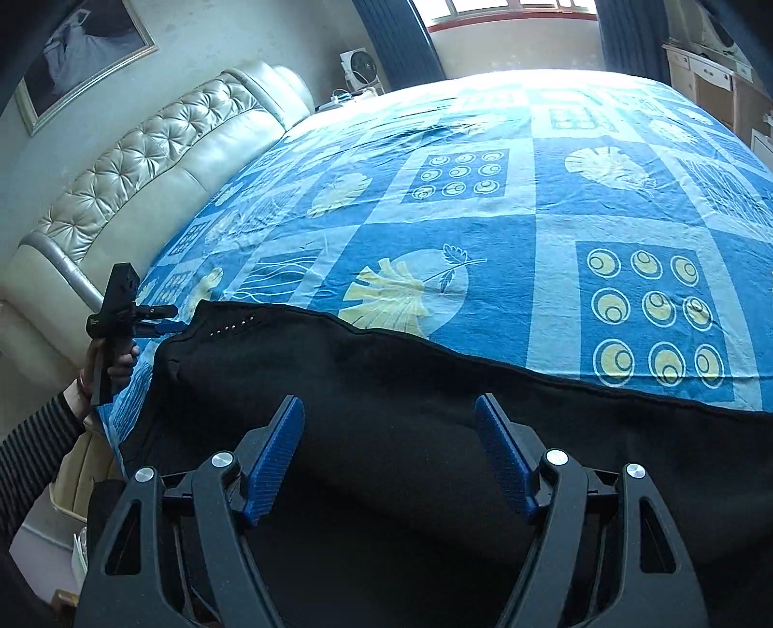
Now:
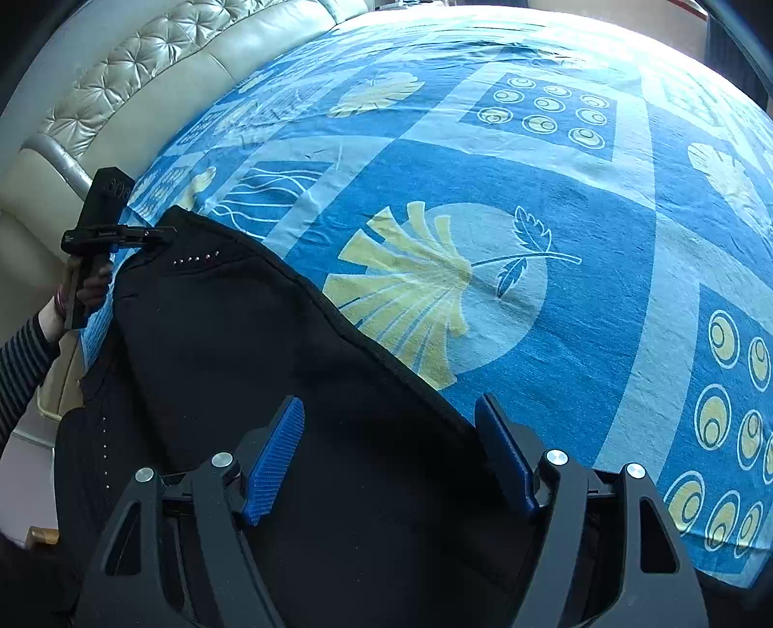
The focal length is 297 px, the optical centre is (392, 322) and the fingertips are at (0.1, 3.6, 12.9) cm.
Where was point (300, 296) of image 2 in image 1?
[325, 321]
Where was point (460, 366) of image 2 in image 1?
[428, 330]
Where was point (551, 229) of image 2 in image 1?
[466, 249]
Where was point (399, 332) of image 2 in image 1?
[390, 324]
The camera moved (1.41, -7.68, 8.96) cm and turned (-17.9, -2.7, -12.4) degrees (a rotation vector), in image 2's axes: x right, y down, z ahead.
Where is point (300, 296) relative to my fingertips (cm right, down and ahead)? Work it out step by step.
Same point in image 1: (325, 321)
Lens distortion: small
Without the rotation = (325, 321) rotated by (17.9, 2.7, 12.4) degrees = (348, 212)
Disparity in y = 212 − 296 = -84 px
Pixels from centre = 212 − 322 = -110 px
Depth = (focal length × move down − pixels from centre × move ahead) ÷ disparity = (297 × (-7.68) − (-110) × 8.96) ÷ (-84) = (-2280.96 − (-985.6)) ÷ (-84) = -1295.36 ÷ (-84) = 15.4 cm
Right of the camera = (x − centre x) × depth ÷ focal length = (300 − 392) × 15.4 ÷ 297 = -4.8 cm
Down from the camera = (y − centre y) × depth ÷ focal length = (296 − 322) × 15.4 ÷ 297 = -1.3 cm
From the fingertips = (right, down, depth) − fingertips = (-4.8, -1.3, 15.4) − (0.1, 3.6, 12.9) = (-4.9, -4.9, 2.5) cm
Is that point where the fingertips would close? no
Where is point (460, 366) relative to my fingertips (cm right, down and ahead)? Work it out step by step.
Same point in image 1: (428, 330)
Lens distortion: small
Without the rotation = (428, 330) rotated by (17.9, 2.7, 12.4) degrees = (452, 245)
Disparity in y = 245 − 366 = -121 px
Pixels from centre = 245 − 322 = -77 px
Depth = (focal length × move down − pixels from centre × move ahead) ÷ disparity = (297 × (-7.68) − (-77) × 8.96) ÷ (-121) = (-2280.96 − (-689.92)) ÷ (-121) = -1591.04 ÷ (-121) = 13.1 cm
Right of the camera = (x − centre x) × depth ÷ focal length = (460 − 392) × 13.1 ÷ 297 = 3.0 cm
Down from the camera = (y − centre y) × depth ÷ focal length = (366 − 322) × 13.1 ÷ 297 = 1.9 cm
From the fingertips = (right, down, depth) − fingertips = (3.0, 1.9, 13.1) − (0.1, 3.6, 12.9) = (2.9, -1.7, 0.2) cm
Is that point where the fingertips would close? maybe
